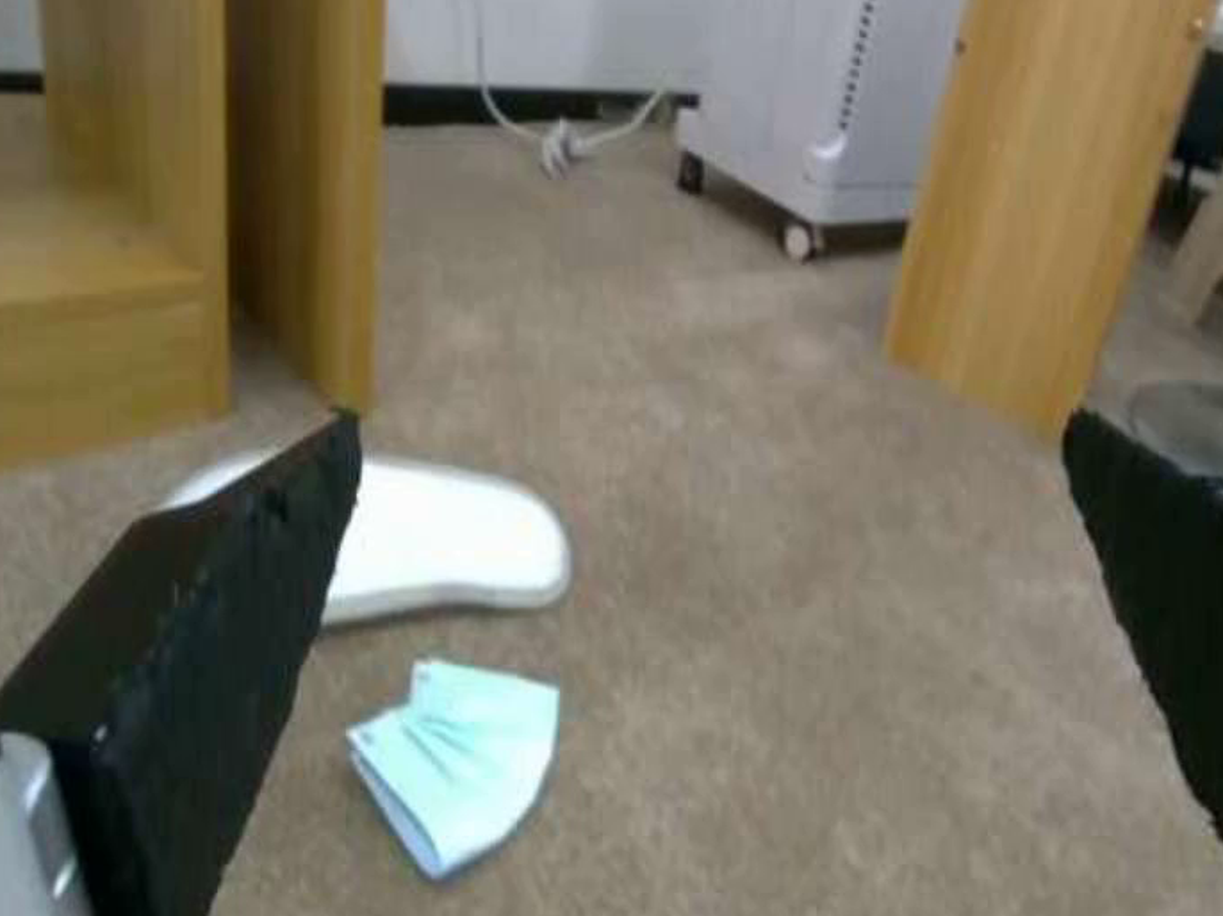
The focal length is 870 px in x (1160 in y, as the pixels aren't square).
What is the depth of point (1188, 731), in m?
0.10
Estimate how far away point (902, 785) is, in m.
0.56
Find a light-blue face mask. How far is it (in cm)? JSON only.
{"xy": [462, 756], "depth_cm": 48.0}
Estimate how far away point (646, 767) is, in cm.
51.9
